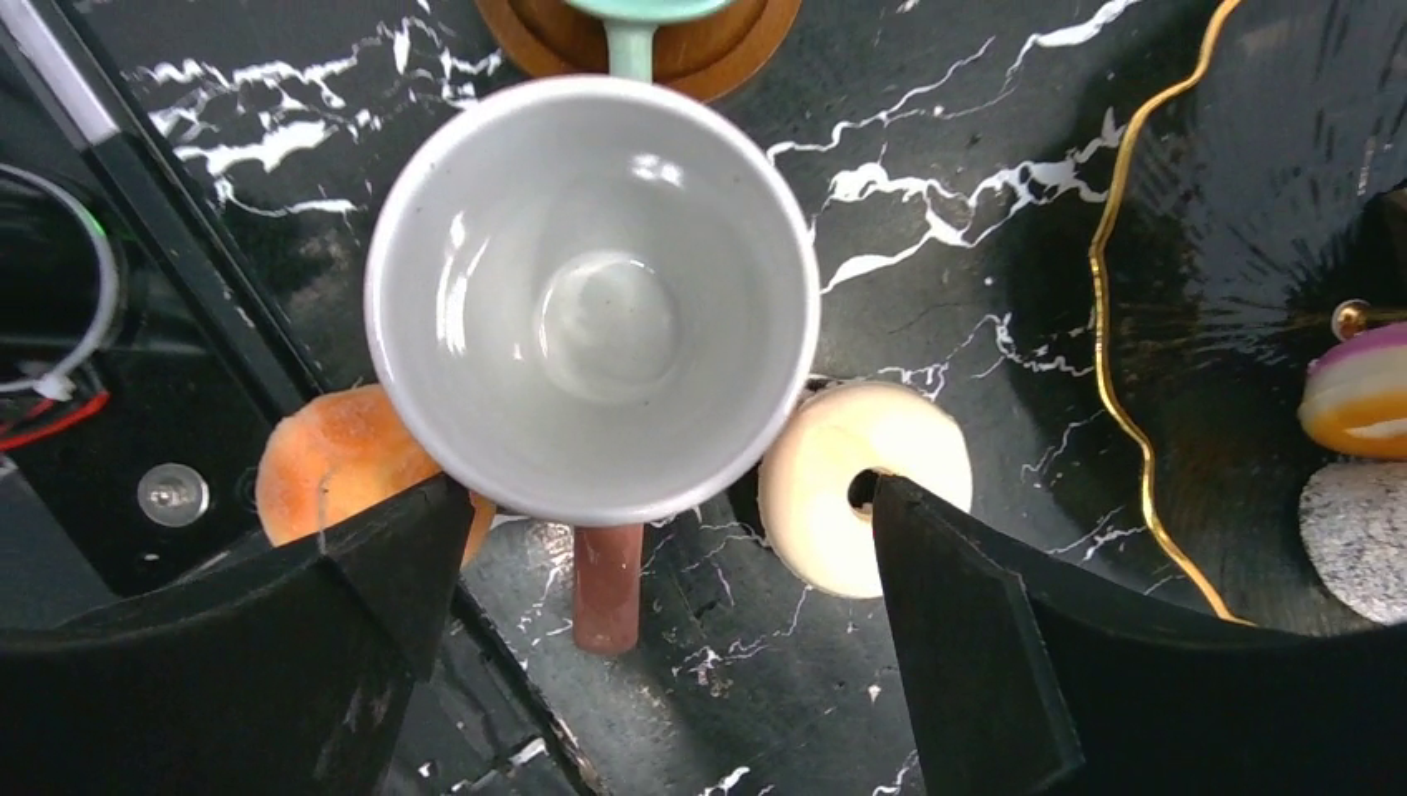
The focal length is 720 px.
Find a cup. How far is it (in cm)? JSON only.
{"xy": [593, 282], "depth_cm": 15.9}
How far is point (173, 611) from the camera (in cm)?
7.8
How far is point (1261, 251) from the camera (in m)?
0.26
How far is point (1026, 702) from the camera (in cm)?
8.0
